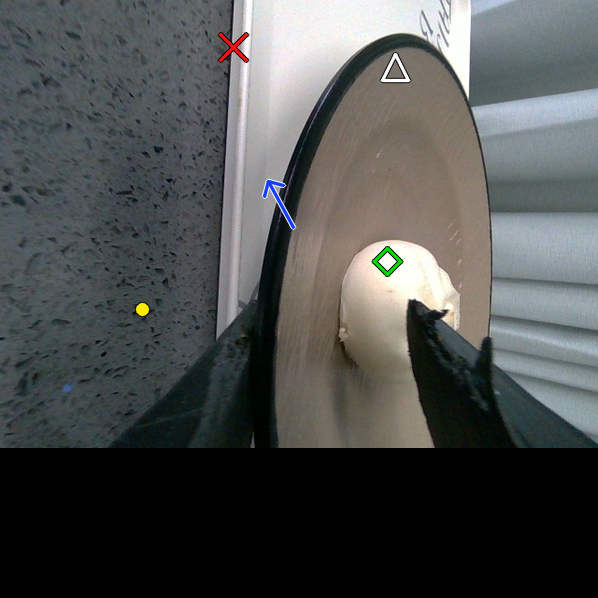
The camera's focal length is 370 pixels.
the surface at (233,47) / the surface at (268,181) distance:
5 centimeters
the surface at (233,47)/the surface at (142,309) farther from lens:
The surface at (233,47)
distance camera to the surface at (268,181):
14 centimeters
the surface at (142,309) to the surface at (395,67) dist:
12 centimeters
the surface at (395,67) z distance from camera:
13 centimeters
